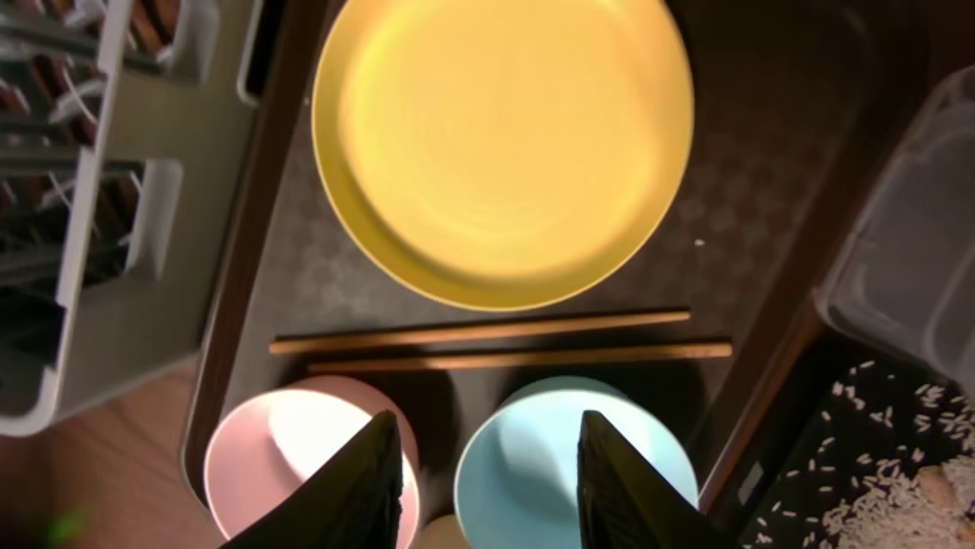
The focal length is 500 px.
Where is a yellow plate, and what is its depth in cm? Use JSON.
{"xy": [503, 107], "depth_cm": 25.4}
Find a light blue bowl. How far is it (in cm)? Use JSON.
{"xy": [515, 504], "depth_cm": 29.6}
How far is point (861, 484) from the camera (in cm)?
27.6
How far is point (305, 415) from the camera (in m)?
0.298
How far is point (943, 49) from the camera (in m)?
0.230
